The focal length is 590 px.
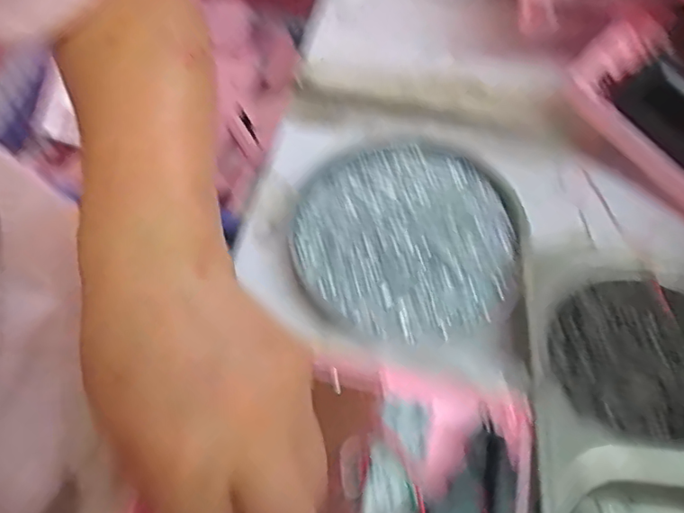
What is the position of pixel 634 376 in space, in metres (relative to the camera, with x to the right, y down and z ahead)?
(0.142, 0.058, 0.281)

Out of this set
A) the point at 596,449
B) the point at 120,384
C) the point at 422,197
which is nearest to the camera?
the point at 120,384

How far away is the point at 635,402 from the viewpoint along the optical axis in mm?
274

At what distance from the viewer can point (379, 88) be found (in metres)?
0.417

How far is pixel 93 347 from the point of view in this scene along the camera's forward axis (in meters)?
0.215

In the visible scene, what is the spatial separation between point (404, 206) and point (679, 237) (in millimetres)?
166

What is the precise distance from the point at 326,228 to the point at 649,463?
0.203 meters

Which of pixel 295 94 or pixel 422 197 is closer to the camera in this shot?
pixel 422 197

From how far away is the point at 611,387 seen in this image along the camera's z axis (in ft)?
0.913

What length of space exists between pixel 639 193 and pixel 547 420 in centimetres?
18.8

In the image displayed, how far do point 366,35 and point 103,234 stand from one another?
29.6 centimetres

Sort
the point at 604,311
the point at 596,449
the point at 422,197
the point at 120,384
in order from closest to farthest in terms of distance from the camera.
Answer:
the point at 120,384 → the point at 596,449 → the point at 604,311 → the point at 422,197

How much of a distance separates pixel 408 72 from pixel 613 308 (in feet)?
0.729

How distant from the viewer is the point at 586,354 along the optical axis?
0.289 m

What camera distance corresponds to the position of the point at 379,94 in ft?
1.357

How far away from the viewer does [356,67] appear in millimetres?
428

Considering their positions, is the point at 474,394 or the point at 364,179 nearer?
the point at 474,394

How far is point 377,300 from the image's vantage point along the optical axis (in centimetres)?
32.1

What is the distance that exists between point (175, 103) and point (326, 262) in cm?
11.7

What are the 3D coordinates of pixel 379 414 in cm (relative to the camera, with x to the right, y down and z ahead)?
(1.7, 7.2, 26.6)

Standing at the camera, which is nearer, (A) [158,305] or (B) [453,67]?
(A) [158,305]

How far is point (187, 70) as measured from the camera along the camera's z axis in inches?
11.51

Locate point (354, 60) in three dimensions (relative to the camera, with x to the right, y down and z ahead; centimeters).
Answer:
(0.9, -14.5, 43.3)
